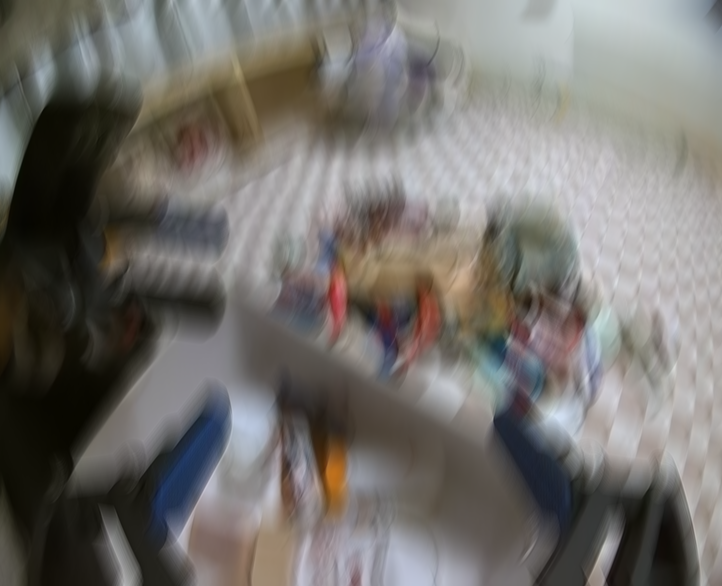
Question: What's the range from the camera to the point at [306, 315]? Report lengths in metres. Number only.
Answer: 0.369

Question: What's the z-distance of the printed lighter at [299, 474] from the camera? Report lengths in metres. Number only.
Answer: 0.217

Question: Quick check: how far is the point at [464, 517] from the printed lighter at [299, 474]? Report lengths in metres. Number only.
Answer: 0.139

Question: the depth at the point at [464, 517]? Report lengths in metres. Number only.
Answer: 0.188

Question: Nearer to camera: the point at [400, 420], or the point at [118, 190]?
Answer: point at [400, 420]

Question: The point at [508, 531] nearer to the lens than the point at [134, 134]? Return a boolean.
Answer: true

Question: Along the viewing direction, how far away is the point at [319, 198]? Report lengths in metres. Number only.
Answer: 0.564

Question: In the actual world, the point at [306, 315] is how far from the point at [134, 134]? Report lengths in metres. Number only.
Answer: 0.633

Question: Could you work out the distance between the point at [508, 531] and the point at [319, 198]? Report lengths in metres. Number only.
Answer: 0.572

